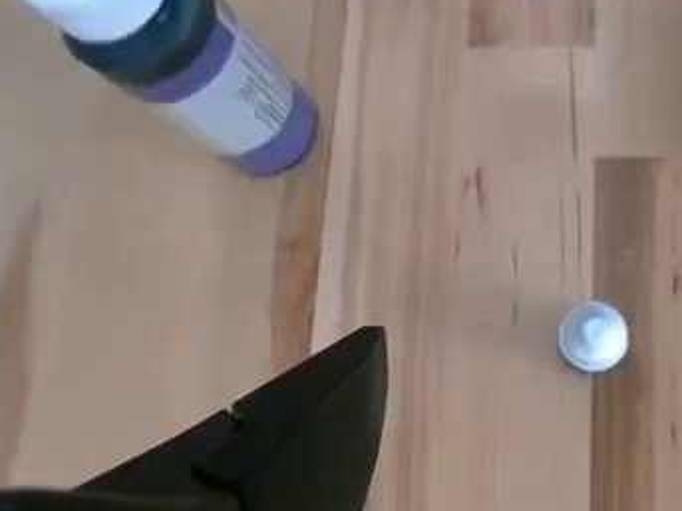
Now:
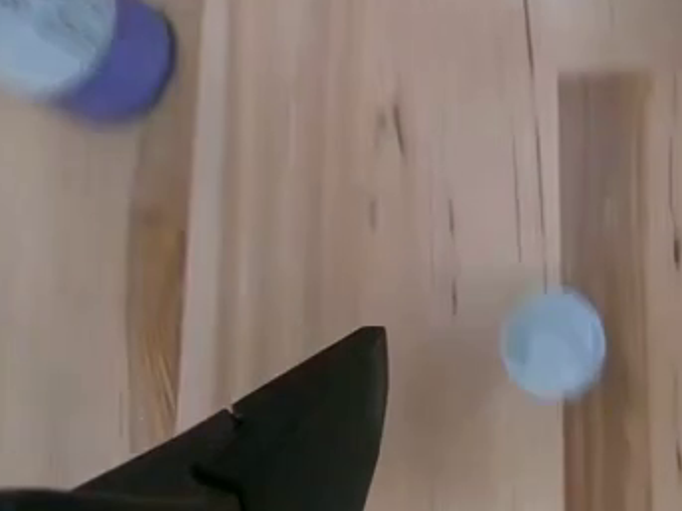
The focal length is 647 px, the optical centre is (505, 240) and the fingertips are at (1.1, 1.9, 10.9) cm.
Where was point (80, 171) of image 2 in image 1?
[240, 208]
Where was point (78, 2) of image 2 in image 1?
[276, 97]
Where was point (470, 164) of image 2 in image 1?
[529, 217]
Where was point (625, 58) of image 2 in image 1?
[642, 148]
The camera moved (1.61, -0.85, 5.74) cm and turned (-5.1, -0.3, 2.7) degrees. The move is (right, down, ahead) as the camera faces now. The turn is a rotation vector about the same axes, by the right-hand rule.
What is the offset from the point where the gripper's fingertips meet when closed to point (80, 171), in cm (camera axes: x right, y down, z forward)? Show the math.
In image 1: (240, 208)
Lens distortion: small
Without the rotation = (240, 208) rotated by (5.1, 0.3, -2.7) degrees = (239, 163)
Shift in x = 239 - 80 = 159 px
Pixels from centre = 239 - 505 = -266 px
Depth = (focal length * move right - pixels from centre * move ahead) / shift = (647 * 1.61 - (-266) * 5.74) / 159 = (1041.67 - (-1526.84)) / 159 = 2568.51 / 159 = 16.2 cm
Right of the camera ~ -10.8 cm
Down from the camera ~ -1.7 cm
From the fingertips = (right, down, depth) - fingertips = (-10.8, -1.7, 16.2) - (1.1, 1.9, 10.9) = (-11.9, -3.6, 5.3) cm
Between the fingers? no
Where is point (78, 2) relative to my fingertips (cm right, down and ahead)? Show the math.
In image 1: (276, 97)
Lens distortion: small
Without the rotation = (276, 97) rotated by (5.1, 0.3, -2.7) degrees = (267, 47)
Shift in x = 267 - 78 = 189 px
Pixels from centre = 267 - 505 = -238 px
Depth = (focal length * move right - pixels from centre * move ahead) / shift = (647 * 1.61 - (-238) * 5.74) / 189 = (1041.67 - (-1366.12)) / 189 = 2407.79 / 189 = 12.7 cm
Right of the camera ~ -8.5 cm
Down from the camera ~ -4.8 cm
From the fingertips = (right, down, depth) - fingertips = (-8.5, -4.8, 12.7) - (1.1, 1.9, 10.9) = (-9.6, -6.7, 1.8) cm
Between the fingers? no
